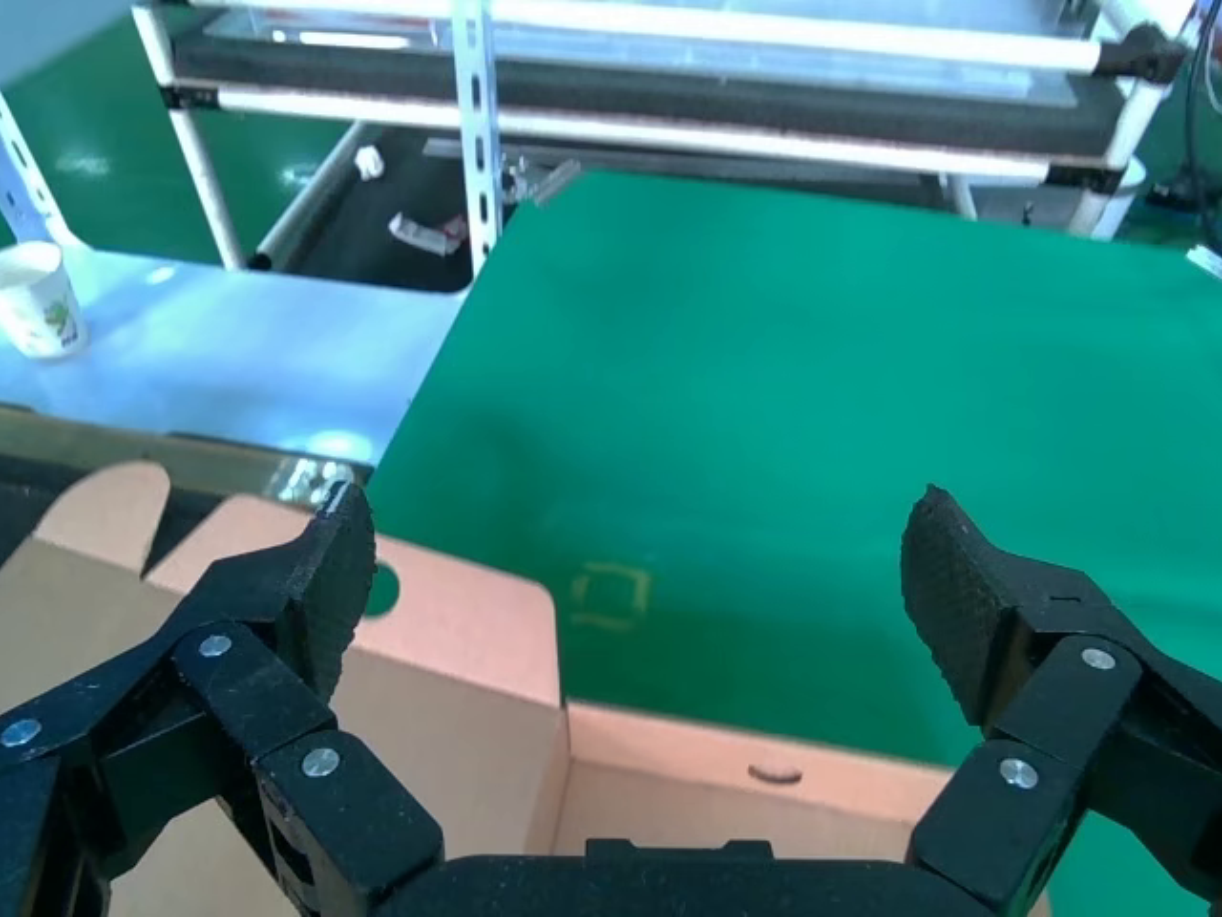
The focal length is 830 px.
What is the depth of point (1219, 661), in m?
0.383
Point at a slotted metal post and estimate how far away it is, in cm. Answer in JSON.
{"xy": [480, 132], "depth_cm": 62.4}
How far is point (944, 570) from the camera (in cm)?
14.1
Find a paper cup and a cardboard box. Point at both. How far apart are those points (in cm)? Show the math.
Paper cup: pixel (20, 285), depth ≈ 67.5 cm
Cardboard box: pixel (537, 774), depth ≈ 28.2 cm
Difference across the image ≈ 52.0 cm
Depth difference = 67.5 - 28.2 = 39.3 cm
Distance = sqrt(difference across the image^2 + depth difference^2) = sqrt(52.0^2 + 39.3^2) = 65.2 cm
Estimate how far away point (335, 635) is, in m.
0.132
